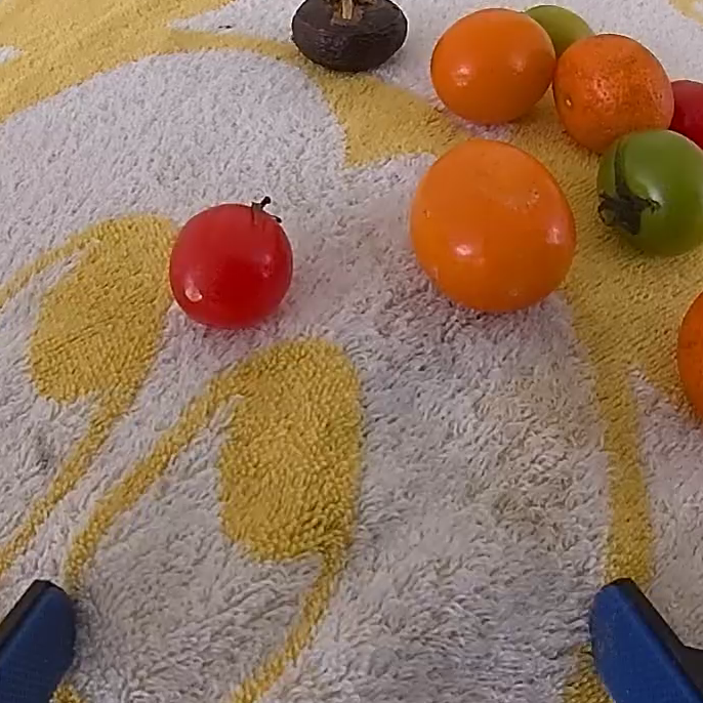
Pulling the orange located at column 490, row 222 toward the side edge of the photo it's closest to: left or right?
=> right
Measuring each object's horizontal distance from the right edge of the image, which is closer, the green tomato located at column 655, row 181 or the red tomato located at column 229, row 259?
=> the green tomato
If a divider is placed between the green tomato located at column 655, row 181 and the orange located at column 490, row 222, on which side of it in the image does the orange located at column 490, row 222 end up, right or left?
=> left
